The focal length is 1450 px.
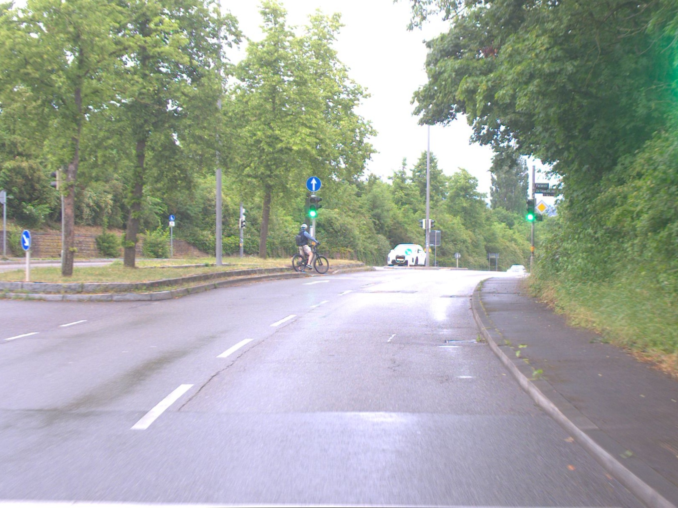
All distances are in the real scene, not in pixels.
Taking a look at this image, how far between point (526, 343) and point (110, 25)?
1882 cm

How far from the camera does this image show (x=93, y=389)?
13.6 m

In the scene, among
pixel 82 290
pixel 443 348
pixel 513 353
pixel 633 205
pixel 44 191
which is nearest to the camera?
pixel 513 353

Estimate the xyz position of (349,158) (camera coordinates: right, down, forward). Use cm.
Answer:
(50, -446, 6866)

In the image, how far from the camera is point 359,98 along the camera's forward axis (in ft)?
217

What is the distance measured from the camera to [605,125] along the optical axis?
89.7 feet

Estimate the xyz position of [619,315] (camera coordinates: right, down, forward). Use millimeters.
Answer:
(3562, 775, 18460)

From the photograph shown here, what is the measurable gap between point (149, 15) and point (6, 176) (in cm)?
3541

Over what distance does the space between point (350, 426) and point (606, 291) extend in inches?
394

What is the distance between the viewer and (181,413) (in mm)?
12043

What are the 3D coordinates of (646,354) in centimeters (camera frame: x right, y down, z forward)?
(341, 111, 1618)

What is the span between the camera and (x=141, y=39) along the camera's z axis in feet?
126

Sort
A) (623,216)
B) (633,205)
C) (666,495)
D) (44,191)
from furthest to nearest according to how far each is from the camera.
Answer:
(44,191) > (623,216) > (633,205) > (666,495)

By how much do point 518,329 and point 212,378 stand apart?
6966 mm

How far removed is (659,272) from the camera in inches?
795

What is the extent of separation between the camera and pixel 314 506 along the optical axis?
8.13m

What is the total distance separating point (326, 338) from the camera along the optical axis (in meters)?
20.3

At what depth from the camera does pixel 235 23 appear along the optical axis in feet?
130

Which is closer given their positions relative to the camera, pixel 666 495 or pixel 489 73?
pixel 666 495

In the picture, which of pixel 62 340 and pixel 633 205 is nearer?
pixel 62 340

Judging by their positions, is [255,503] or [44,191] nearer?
[255,503]

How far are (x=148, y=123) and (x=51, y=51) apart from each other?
7424mm

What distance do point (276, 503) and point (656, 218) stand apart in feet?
43.0
